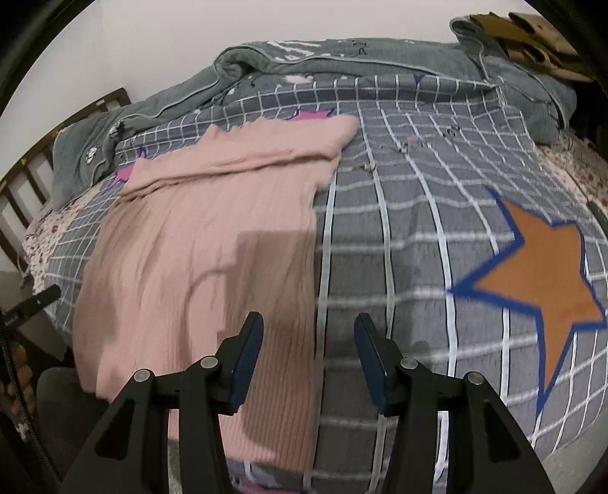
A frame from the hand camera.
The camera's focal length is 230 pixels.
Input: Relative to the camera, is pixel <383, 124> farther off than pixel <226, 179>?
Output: yep
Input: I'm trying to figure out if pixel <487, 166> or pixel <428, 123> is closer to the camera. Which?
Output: pixel <487, 166>
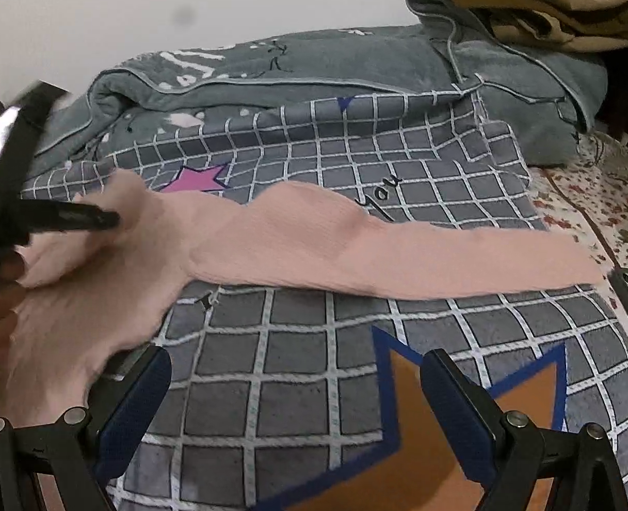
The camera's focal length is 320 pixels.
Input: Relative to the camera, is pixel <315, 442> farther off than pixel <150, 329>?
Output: nope
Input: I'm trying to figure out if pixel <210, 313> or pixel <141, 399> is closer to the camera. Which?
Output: pixel <141, 399>
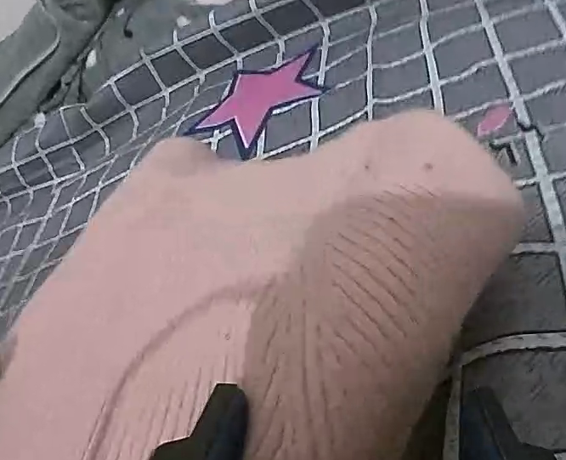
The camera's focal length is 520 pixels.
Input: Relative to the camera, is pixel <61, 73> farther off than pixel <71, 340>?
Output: yep
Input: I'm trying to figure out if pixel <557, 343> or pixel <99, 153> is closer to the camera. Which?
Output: pixel <557, 343>
